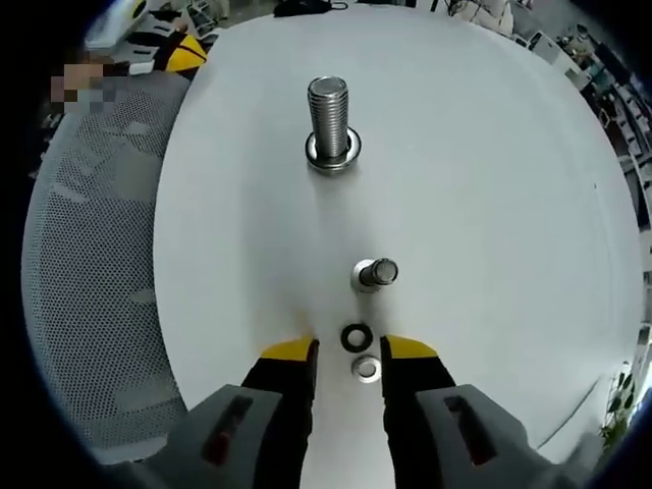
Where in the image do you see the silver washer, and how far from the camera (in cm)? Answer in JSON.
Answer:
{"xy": [366, 368], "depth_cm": 11.6}

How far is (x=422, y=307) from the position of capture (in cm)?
12.2

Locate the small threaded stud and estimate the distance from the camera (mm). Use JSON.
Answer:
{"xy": [378, 272], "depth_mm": 69}

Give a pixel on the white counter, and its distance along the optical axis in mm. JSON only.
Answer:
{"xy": [489, 183], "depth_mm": 137}

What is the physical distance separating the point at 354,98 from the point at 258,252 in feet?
0.485

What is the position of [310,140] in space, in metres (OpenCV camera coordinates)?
(-0.019, -0.068, 0.130)

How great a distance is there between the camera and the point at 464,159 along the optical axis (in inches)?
5.58

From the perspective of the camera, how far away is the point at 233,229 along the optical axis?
135 mm

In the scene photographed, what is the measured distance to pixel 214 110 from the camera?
16.2cm

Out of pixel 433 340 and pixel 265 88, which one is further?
pixel 265 88

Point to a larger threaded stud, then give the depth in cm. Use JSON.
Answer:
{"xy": [328, 114], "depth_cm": 9.0}

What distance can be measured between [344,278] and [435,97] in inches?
7.34

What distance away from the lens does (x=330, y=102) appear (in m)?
0.082

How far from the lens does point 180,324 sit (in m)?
0.122

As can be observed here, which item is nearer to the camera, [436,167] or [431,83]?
[436,167]

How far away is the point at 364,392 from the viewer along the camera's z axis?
0.112m

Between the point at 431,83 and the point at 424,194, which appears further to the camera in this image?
the point at 431,83

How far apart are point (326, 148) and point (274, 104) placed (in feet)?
0.305

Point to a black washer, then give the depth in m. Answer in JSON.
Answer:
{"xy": [357, 336], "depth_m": 0.120}

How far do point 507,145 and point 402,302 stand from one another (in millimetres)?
184

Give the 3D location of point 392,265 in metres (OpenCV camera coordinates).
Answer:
(0.018, 0.007, 0.069)

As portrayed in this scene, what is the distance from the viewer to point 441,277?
12.5cm
